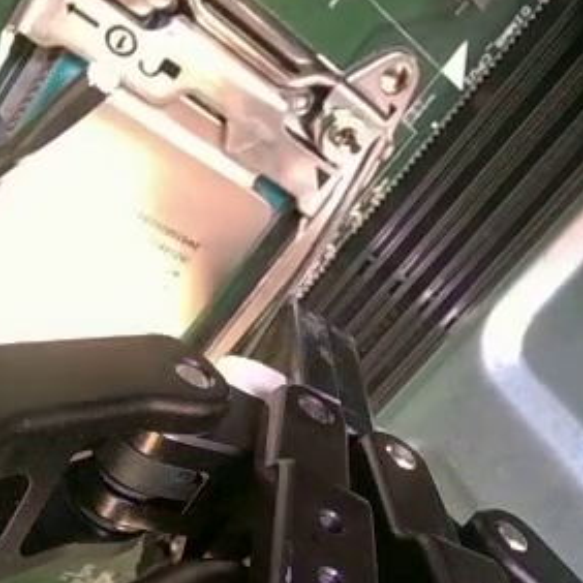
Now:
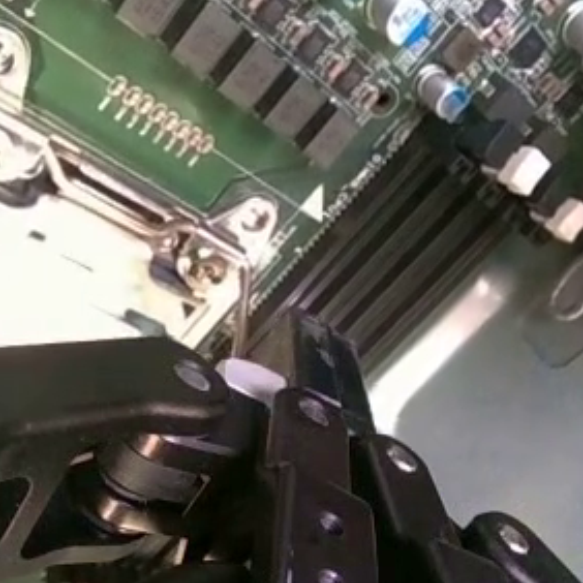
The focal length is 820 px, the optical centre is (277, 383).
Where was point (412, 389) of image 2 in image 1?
[540, 303]
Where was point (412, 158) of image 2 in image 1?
[566, 8]
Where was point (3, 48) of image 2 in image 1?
out of view
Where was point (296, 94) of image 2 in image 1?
out of view
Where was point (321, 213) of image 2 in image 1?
[462, 80]
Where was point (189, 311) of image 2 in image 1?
[323, 179]
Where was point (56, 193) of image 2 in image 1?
[191, 19]
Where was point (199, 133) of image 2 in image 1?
out of view
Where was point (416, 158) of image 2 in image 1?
[571, 7]
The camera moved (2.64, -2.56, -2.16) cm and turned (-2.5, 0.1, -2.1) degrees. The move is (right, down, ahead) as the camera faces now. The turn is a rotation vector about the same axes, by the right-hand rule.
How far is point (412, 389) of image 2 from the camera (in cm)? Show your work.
Same point in image 1: (540, 303)
Lens distortion: small
Corrected for the turn = (540, 303) rotated by (2.5, -0.1, 2.1) degrees = (543, 277)
Disparity in x = 543 - 412 = 131 px
Pixels from centre = 543 - 277 = 266 px
Depth = (focal length * move right - pixels from centre * move ahead) / disparity = (820 * 2.64 - 266 * (-2.16)) / 131 = (2164.8 - (-574.56)) / 131 = 2739.36 / 131 = 20.9 cm
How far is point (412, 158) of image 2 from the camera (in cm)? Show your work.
Same point in image 1: (566, 8)
Lens distortion: small
Corrected for the turn = (566, 8) rotated by (2.5, -0.1, 2.1) degrees = (585, -25)
Disparity in y = -25 - 158 = -183 px
Pixels from centre = -25 - 383 = -408 px
Depth = (focal length * move down - pixels from centre * move ahead) / disparity = (820 * (-2.56) - (-408) * (-2.16)) / (-183) = (-2099.2 - 881.28) / (-183) = -2980.48 / (-183) = 16.3 cm
